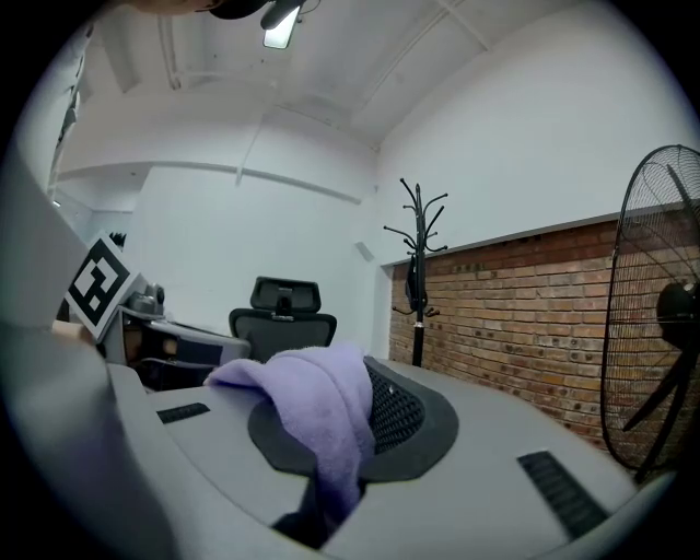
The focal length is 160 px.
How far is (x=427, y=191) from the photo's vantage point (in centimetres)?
110.9

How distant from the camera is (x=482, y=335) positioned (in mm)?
787

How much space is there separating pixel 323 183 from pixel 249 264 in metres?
1.042

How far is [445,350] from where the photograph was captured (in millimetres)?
992

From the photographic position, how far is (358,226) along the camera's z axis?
1684mm

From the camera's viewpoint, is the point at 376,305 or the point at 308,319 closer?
the point at 308,319

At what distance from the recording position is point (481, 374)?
73.5cm

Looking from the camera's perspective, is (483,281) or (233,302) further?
(233,302)

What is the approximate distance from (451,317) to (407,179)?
1.209 metres

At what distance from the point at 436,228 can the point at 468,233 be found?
0.805ft

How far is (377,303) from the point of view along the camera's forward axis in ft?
5.087

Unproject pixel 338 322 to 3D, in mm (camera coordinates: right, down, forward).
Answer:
(-146, 401, 1498)

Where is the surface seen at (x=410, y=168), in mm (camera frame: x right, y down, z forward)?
(507, -990, 1286)

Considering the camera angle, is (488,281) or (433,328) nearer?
(488,281)

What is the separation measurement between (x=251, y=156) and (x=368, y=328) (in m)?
1.991

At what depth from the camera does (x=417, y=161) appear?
1.210 metres

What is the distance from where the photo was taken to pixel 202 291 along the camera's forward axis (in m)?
1.031

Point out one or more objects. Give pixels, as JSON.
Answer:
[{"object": "cloth", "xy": [318, 410]}]
